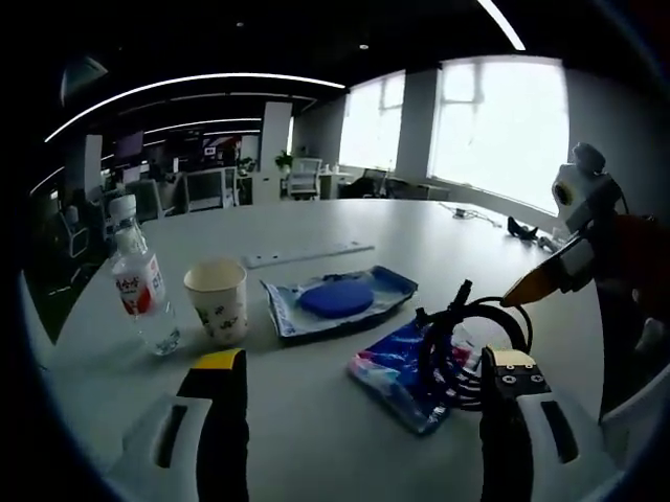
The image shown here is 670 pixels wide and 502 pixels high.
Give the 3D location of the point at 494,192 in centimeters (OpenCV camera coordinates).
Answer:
(145.1, -68.8, 194.3)

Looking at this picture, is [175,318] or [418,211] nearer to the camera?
[175,318]

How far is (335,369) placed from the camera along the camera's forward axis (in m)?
0.207

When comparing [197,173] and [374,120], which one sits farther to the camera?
[374,120]

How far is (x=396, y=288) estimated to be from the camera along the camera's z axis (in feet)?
1.110

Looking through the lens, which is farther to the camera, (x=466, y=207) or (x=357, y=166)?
(x=357, y=166)

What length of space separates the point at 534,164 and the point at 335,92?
166.37 inches

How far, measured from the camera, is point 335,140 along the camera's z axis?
13.475ft

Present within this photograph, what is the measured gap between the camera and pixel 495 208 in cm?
192.6

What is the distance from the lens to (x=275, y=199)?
284.8cm

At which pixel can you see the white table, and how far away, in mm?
[314,226], 638 mm

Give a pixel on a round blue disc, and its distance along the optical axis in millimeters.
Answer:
(335,300), 298 millimeters

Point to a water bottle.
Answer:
(141,281)

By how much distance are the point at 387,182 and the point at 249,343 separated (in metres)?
2.817

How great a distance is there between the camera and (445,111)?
2187mm

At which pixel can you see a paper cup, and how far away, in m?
(218, 302), 0.180 m

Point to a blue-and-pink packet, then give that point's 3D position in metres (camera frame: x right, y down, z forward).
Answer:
[393,370], at (0.035, 0.108, 0.193)

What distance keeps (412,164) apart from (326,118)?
2820 mm

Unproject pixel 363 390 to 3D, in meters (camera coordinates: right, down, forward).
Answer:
(0.007, 0.127, 0.186)

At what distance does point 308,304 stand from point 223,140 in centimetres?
617.3

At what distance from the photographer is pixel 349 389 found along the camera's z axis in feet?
0.608

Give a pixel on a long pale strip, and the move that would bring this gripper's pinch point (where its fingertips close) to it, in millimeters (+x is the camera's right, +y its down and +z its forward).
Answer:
(310,253), offset (-95, -61, 339)

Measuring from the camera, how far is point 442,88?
2113 mm
